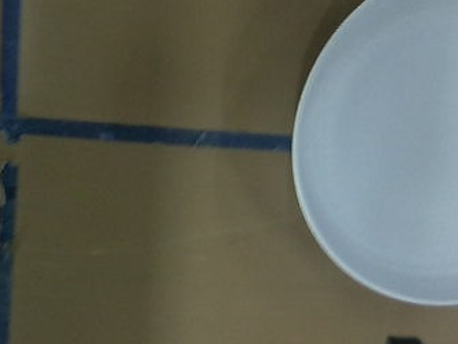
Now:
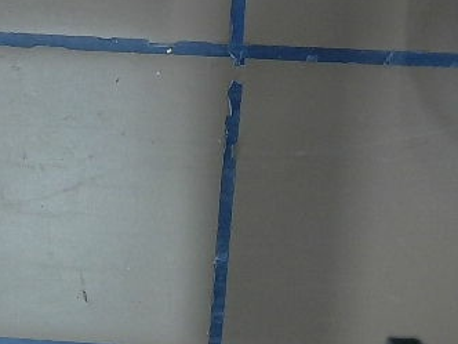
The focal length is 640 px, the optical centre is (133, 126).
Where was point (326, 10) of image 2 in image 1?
[123, 76]
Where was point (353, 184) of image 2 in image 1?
[158, 289]
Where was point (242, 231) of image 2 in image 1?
out of view
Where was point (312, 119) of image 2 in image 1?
[107, 211]
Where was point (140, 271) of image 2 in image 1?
out of view
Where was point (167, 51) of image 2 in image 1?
out of view
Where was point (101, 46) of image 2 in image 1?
out of view
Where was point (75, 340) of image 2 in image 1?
out of view
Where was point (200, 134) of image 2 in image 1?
out of view
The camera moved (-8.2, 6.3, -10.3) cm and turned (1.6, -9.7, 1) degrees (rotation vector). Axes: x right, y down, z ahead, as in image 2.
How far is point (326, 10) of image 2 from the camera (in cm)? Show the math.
Same point in image 1: (123, 76)
Lens distortion: small
Without the rotation = (123, 76) rotated by (-1.6, 9.7, -1) degrees = (231, 93)
Disparity in x = 231 - 326 = -95 px
Pixels from centre = 231 - 133 = 98 px
Depth = (focal length · move right - pixels from centre · move ahead) / disparity = (640 · (-8.2) - 98 · (-10.3)) / (-95) = (-5248 - (-1009.4)) / (-95) = -4238.6 / (-95) = 44.6 cm
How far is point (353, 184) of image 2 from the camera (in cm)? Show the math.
Same point in image 1: (158, 289)
Lens distortion: small
Without the rotation = (158, 289) rotated by (-1.6, 9.7, -1) degrees = (272, 311)
Disparity in y = 311 - 184 = 127 px
Pixels from centre = 311 - 126 = 185 px
Depth = (focal length · move down - pixels from centre · move ahead) / disparity = (640 · 6.3 - 185 · (-10.3)) / 127 = (4032 - (-1905.5)) / 127 = 5937.5 / 127 = 46.8 cm
